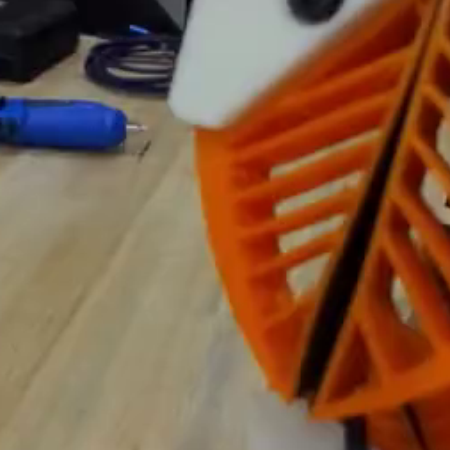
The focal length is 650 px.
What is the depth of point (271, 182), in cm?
14.9
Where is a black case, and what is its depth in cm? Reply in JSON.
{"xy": [13, 24], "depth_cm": 74.5}
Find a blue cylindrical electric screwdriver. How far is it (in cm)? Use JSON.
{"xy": [18, 121], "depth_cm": 60.2}
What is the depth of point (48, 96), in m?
0.738
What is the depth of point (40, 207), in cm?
54.3
